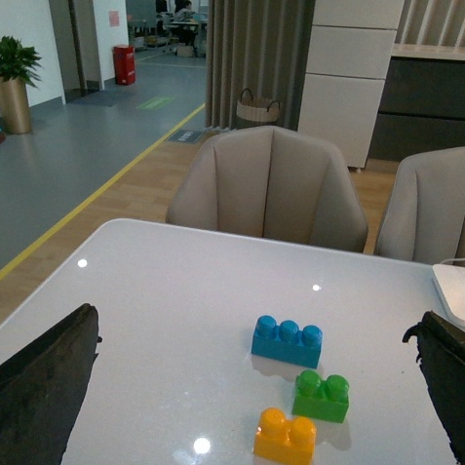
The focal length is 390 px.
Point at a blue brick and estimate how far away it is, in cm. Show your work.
Position in the image: (286, 343)
Endpoints: (253, 334), (320, 348)
Apparent span = √((320 - 253)² + (348 - 334)²) = 68 px
True span ≈ 9.2 cm
Distance from the camera = focal length × true span / apparent span = 390 × 9.2 / 68 = 52.8 cm
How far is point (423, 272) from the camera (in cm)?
77.1
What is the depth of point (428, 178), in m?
0.864
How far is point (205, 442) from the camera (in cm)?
45.4
